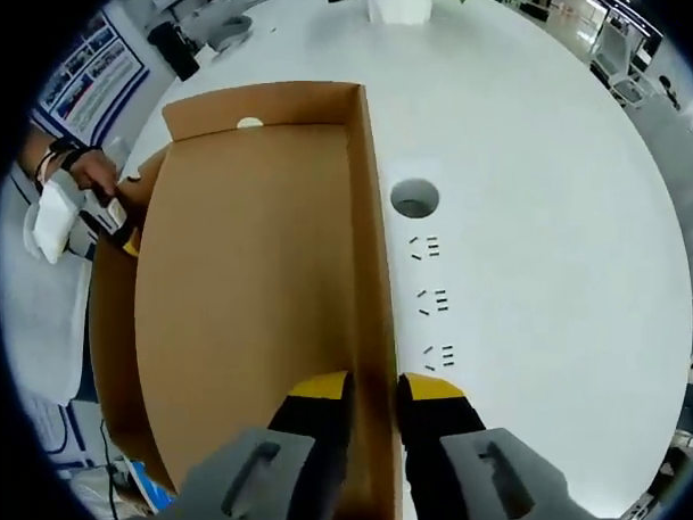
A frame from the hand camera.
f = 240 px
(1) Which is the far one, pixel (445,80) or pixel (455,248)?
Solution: pixel (445,80)
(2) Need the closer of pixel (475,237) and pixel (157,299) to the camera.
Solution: pixel (157,299)
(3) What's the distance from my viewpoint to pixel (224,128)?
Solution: around 0.167 meters
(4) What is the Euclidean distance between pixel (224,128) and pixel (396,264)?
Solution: around 0.189 meters
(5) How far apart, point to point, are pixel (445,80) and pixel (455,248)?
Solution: around 0.256 meters
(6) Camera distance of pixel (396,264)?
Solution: around 0.182 meters
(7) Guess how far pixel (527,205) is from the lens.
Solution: around 0.186 meters
